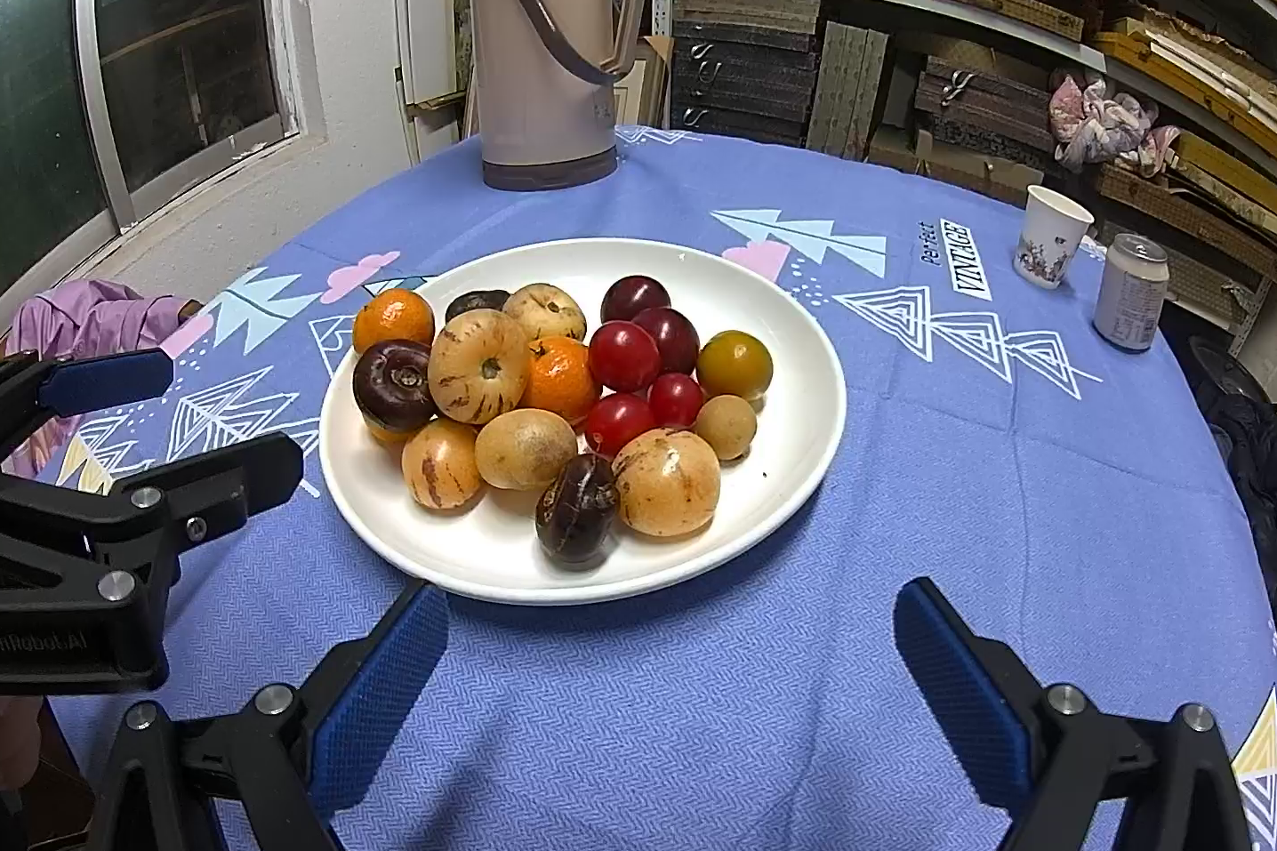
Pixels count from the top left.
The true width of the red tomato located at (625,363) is 0.03 m.
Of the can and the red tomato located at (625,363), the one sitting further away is the can.
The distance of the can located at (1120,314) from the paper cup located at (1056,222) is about 0.10 m.
